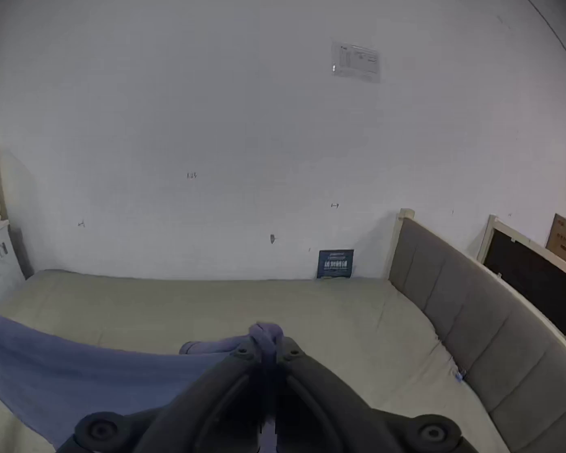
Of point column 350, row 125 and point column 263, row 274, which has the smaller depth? point column 350, row 125
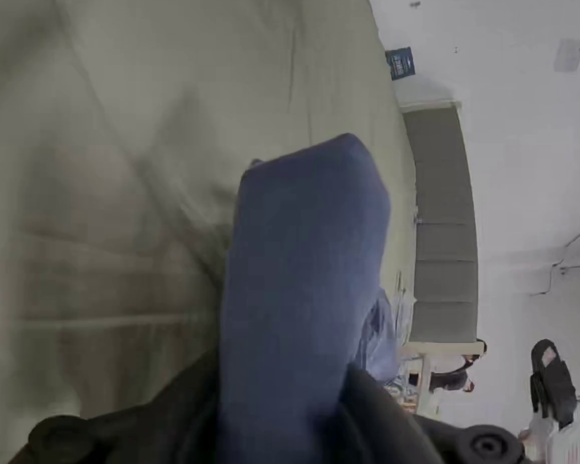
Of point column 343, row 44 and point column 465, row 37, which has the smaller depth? point column 343, row 44
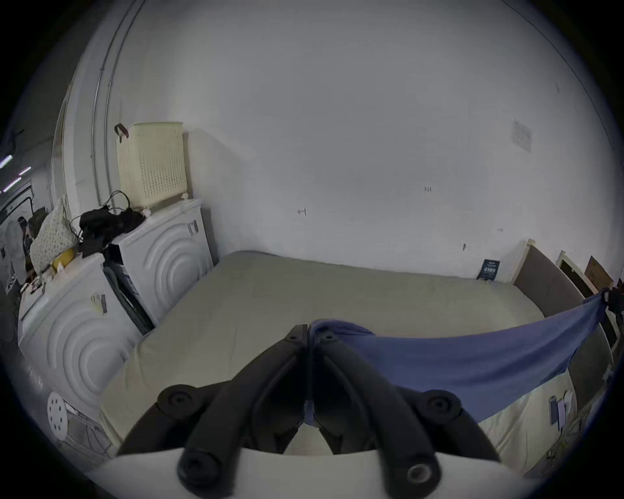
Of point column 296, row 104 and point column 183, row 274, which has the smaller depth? point column 296, row 104
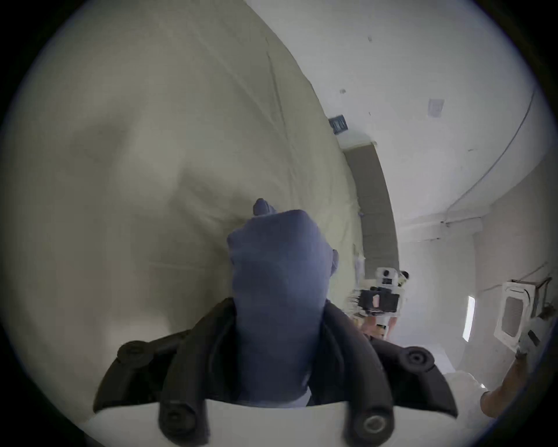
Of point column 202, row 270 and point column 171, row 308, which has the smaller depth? point column 171, row 308
